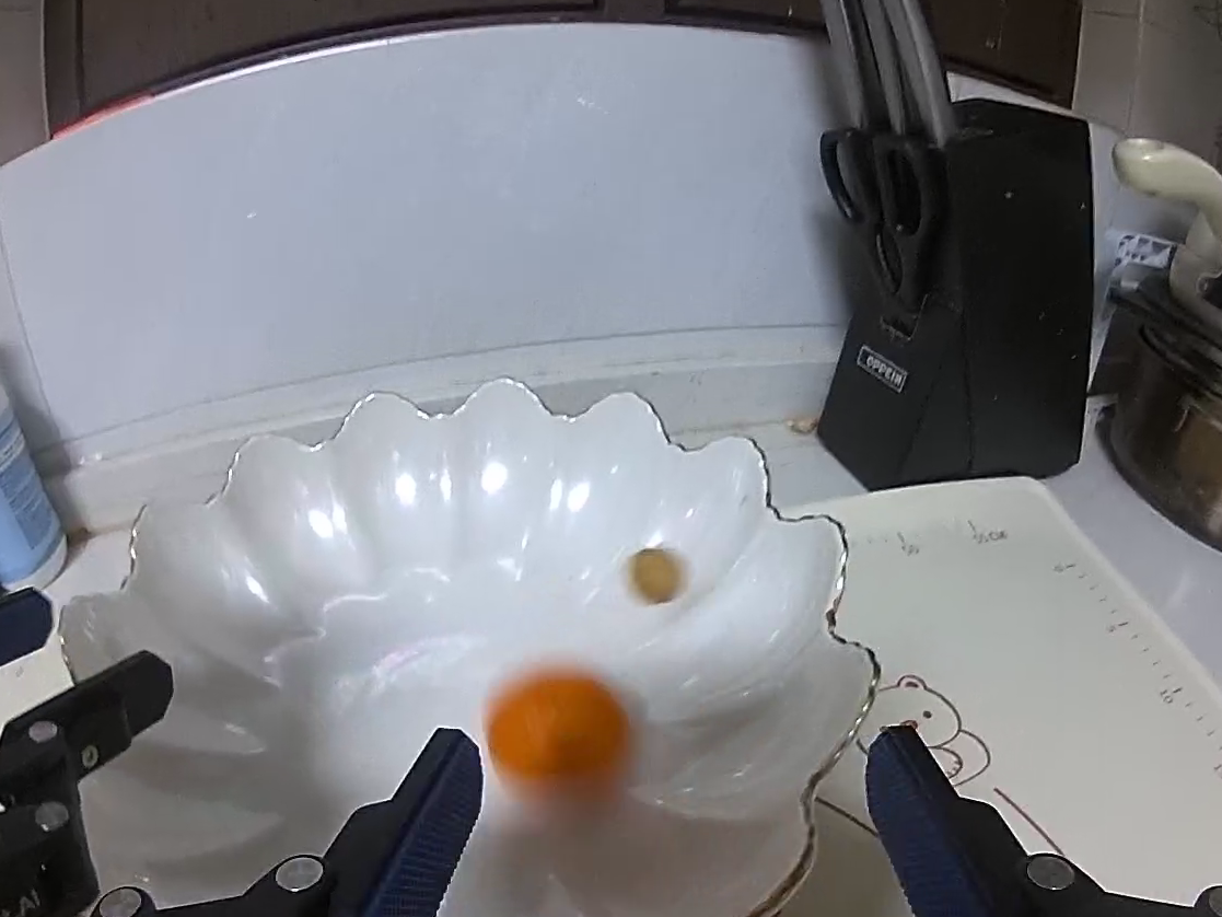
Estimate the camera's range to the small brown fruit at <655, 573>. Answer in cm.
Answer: ~27.7 cm.
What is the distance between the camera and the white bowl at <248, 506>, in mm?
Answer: ~261 mm.
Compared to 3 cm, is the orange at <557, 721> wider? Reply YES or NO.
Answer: YES.
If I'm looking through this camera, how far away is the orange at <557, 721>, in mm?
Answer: ~240 mm.
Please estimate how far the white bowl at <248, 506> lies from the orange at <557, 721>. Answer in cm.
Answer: ~17.1 cm.
